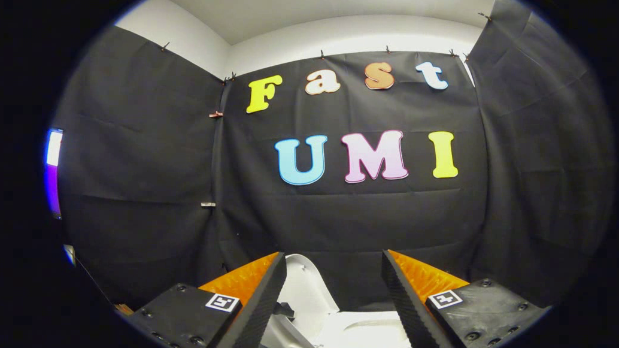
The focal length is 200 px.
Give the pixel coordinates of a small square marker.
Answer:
(223, 302)

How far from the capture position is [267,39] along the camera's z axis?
6.453 feet

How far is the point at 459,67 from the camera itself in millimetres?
1068

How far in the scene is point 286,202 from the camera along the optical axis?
1.08 metres

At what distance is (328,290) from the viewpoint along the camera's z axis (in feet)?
3.21

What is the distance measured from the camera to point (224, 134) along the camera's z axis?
1.29 metres

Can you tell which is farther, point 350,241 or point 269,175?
point 269,175

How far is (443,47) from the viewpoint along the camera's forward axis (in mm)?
1189

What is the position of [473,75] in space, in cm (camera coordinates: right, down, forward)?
(128.9, -93.9, 96.7)

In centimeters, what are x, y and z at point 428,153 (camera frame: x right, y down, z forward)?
(69.1, -14.0, 99.6)

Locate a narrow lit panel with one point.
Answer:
(53, 170)

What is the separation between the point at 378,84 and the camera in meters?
1.23

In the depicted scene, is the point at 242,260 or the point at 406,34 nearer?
the point at 242,260

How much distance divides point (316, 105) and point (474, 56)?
147.2 cm

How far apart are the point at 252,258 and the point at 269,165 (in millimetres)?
684

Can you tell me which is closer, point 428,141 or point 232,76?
point 428,141

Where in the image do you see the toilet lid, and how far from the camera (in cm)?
(305,293), 56.1 cm

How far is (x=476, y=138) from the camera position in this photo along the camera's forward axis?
36.69 inches

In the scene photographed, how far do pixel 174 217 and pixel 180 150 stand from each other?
1.473ft

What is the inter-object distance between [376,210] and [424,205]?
0.28 m
